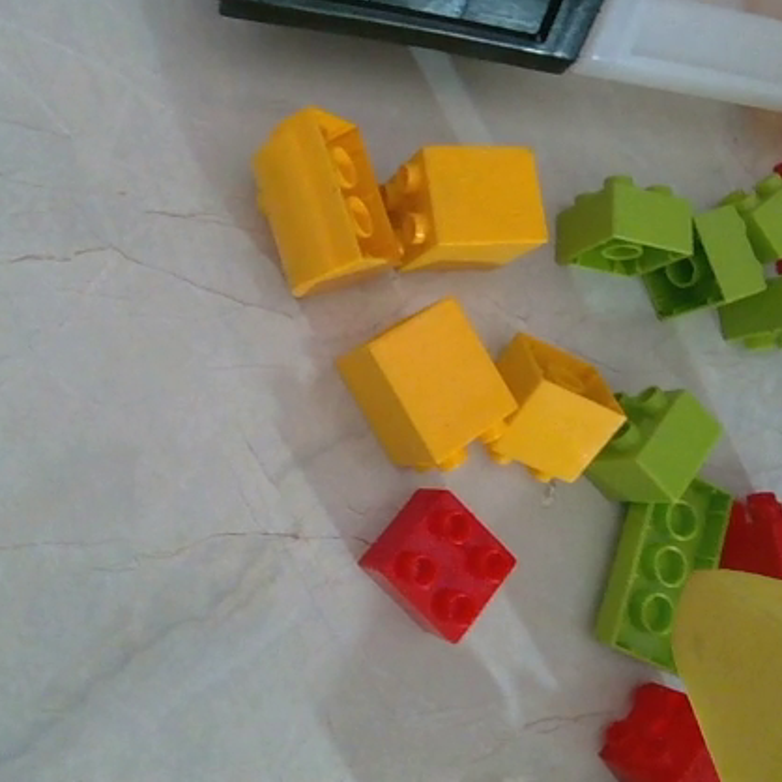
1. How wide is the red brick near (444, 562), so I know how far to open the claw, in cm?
3.6
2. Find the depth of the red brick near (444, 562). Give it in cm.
21.0
